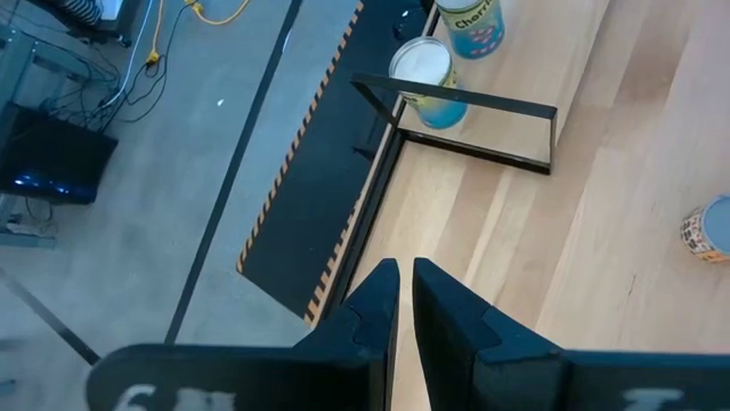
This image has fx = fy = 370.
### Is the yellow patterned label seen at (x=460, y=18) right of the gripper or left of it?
Looks like right.

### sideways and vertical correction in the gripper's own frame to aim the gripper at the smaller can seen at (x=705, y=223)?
The sideways and vertical offset from the gripper's axis to the smaller can seen at (x=705, y=223) is 300 mm to the right and 71 mm down.

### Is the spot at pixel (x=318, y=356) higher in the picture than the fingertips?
No.

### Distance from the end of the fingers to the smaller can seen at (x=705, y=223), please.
Looks like 376 mm.

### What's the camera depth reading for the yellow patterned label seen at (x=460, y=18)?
Approximately 403 mm.

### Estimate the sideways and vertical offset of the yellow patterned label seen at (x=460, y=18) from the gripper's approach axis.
Go 89 mm to the right and 115 mm up.

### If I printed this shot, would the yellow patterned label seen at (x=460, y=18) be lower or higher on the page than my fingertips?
The yellow patterned label seen at (x=460, y=18) is higher in the shot.

